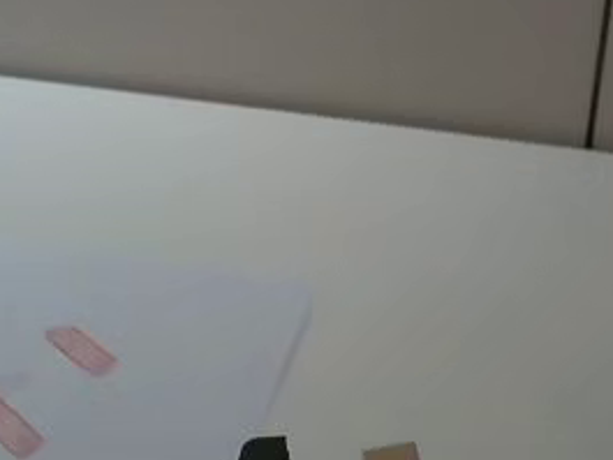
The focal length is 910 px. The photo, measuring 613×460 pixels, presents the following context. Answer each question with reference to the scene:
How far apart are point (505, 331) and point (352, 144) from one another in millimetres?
173

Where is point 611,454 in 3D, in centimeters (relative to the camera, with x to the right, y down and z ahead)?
(12.1, 9.0, 34.9)

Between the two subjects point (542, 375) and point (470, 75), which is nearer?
point (542, 375)

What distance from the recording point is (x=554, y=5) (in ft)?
1.593

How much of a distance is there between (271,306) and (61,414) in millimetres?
101

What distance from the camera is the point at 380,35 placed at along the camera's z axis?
1.742 ft

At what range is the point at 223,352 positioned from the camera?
0.407 m

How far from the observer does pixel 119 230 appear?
48.2cm

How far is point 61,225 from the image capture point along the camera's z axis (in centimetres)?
48.6

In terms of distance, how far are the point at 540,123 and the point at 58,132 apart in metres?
0.283

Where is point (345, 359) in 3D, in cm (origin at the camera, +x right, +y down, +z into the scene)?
(1.8, 5.6, 40.1)

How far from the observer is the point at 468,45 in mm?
515

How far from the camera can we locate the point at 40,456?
36.5cm

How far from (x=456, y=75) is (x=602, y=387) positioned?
0.733 feet

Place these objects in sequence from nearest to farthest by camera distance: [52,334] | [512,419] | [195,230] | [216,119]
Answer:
[512,419] < [52,334] < [195,230] < [216,119]

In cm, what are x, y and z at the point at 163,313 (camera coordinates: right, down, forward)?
(-6.3, 3.8, 43.0)

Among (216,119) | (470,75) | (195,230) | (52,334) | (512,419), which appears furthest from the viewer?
(216,119)

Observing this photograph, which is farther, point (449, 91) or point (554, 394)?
point (449, 91)

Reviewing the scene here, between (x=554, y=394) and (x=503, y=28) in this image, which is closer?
(x=554, y=394)

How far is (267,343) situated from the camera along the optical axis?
41.1 cm

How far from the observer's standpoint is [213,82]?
586mm

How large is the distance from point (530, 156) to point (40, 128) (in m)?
0.288

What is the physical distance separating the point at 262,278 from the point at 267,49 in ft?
0.574
